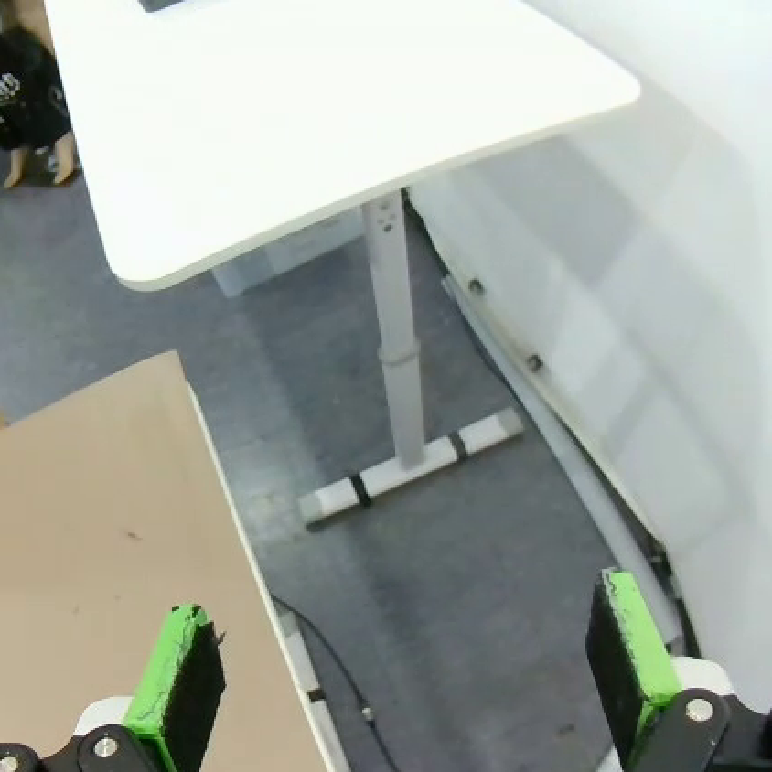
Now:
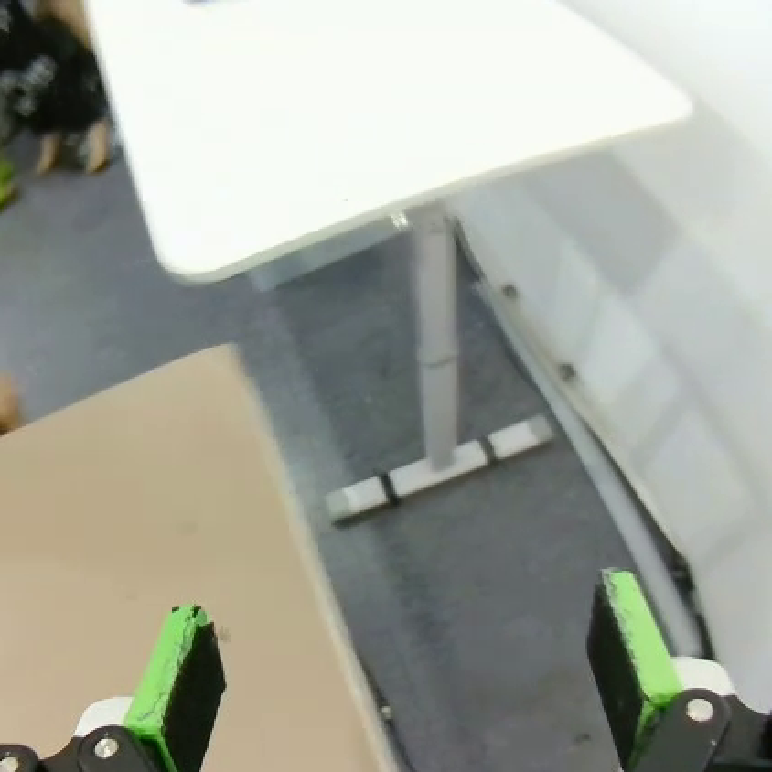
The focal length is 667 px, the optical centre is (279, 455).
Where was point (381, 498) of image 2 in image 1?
[353, 499]
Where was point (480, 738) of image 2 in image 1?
[462, 734]
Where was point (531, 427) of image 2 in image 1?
[500, 420]
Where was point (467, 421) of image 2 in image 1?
[436, 418]
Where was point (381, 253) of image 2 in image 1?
[349, 253]
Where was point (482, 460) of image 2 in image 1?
[452, 456]
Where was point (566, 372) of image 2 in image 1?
[534, 364]
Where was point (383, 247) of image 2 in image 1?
[351, 247]
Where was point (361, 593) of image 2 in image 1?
[337, 594]
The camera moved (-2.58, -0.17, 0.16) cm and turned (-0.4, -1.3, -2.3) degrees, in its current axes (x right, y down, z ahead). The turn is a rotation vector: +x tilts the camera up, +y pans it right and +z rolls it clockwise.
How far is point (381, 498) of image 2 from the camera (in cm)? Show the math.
Same point in image 1: (353, 499)
Lens distortion: small
With the camera's turn undone = (353, 499) rotated by (0.4, 1.3, 2.3) degrees = (367, 498)
Shift in x = 367 − 381 = -14 px
Pixels from centre = 367 − 279 = 88 px
Depth = (focal length × move right − pixels from centre × move ahead) / shift = (667 × (-2.58) − 88 × 0.16) / (-14) = (-1720.86 − 14.08) / (-14) = -1734.94 / (-14) = 123.9 cm
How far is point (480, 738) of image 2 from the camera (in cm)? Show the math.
Same point in image 1: (462, 734)
Lens distortion: too large to triangulate
Estimated depth ≈ 102.7 cm
